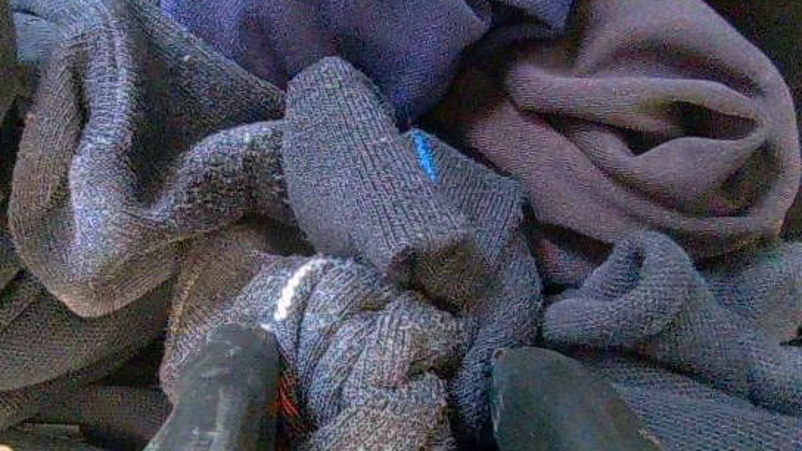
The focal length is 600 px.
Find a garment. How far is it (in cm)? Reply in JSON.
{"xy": [646, 121], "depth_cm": 11.2}
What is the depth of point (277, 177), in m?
0.11
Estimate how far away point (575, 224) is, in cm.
11.3
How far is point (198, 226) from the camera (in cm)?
10.3
